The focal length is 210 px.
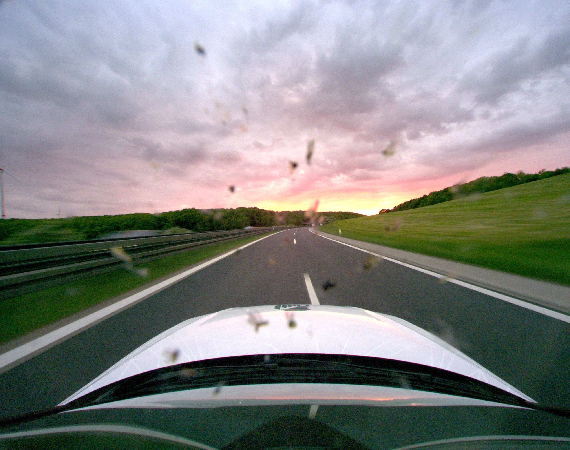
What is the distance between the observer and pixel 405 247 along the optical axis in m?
12.8

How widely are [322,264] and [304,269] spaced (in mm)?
1287

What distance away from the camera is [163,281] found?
591 cm

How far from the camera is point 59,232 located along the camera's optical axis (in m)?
20.1

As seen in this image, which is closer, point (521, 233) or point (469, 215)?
point (521, 233)

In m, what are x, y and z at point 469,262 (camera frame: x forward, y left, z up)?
(8.13, -6.87, -1.44)

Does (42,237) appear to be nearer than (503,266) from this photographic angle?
No

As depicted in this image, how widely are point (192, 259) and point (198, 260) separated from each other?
0.93 feet

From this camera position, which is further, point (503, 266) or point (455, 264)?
point (455, 264)

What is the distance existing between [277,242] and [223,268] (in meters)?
12.4

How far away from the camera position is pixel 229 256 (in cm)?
1055

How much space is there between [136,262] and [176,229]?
42672 mm

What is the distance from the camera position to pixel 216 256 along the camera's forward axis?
10543 millimetres

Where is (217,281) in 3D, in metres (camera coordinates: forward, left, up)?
(5.79, 1.94, -1.55)

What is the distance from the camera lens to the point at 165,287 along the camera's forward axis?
17.5ft

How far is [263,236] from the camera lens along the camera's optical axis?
29.3 m

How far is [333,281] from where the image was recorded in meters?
5.75

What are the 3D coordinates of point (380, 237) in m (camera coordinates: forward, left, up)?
(20.48, -8.77, -1.30)

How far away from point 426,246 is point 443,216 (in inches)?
1666

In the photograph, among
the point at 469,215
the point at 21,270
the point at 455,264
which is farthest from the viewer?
the point at 469,215

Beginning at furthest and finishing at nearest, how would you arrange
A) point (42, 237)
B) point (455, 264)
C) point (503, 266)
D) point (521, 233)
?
point (42, 237) > point (521, 233) > point (455, 264) > point (503, 266)

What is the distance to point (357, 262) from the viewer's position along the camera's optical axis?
8.76 meters

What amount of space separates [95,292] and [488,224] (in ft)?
107
